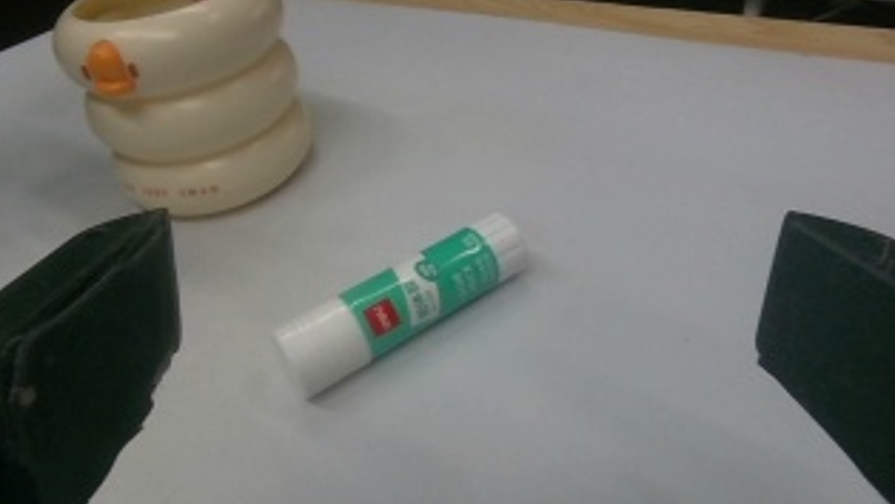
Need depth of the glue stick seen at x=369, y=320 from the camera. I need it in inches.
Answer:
It's about 8.2 in away.
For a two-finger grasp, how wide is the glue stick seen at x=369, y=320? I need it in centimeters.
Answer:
Something like 2.4 cm.
